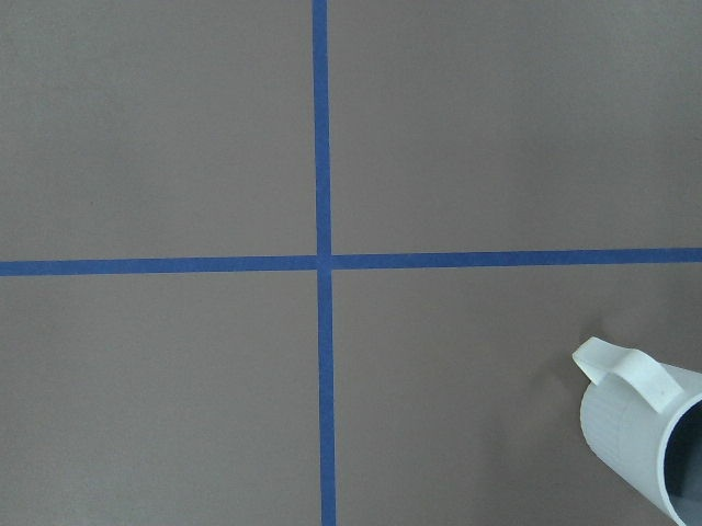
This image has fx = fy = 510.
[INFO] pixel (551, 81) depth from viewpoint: 34.7 cm
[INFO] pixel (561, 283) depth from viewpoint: 34.7 cm
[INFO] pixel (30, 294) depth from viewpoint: 34.6 cm
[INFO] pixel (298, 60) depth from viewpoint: 34.7 cm
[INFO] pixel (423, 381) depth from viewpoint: 34.7 cm
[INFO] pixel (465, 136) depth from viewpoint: 34.7 cm
